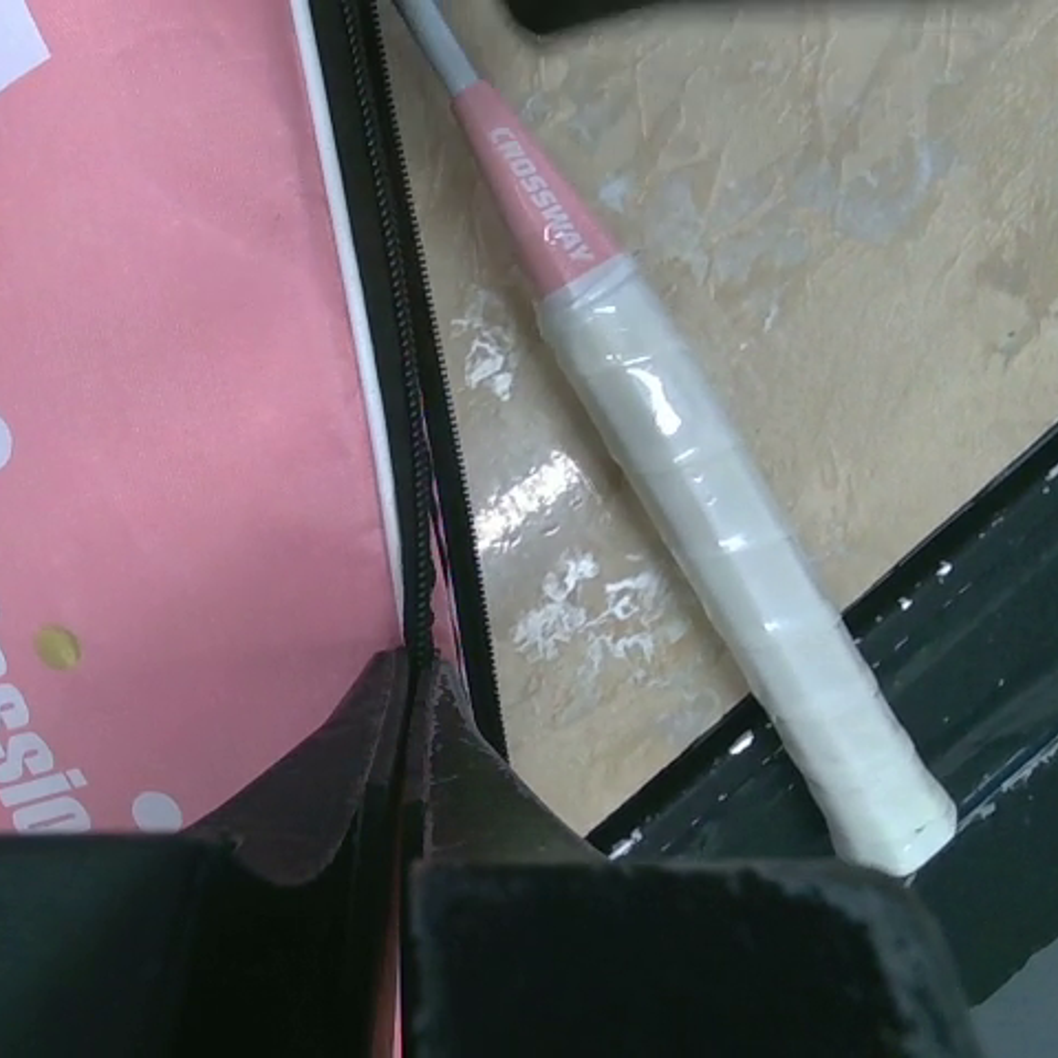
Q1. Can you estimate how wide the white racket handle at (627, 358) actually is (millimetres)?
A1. 26 millimetres or so.

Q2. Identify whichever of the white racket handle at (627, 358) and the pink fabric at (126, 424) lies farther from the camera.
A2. The white racket handle, I'd say.

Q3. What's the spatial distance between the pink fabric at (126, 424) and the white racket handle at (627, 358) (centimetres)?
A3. Estimated: 10.3 centimetres.

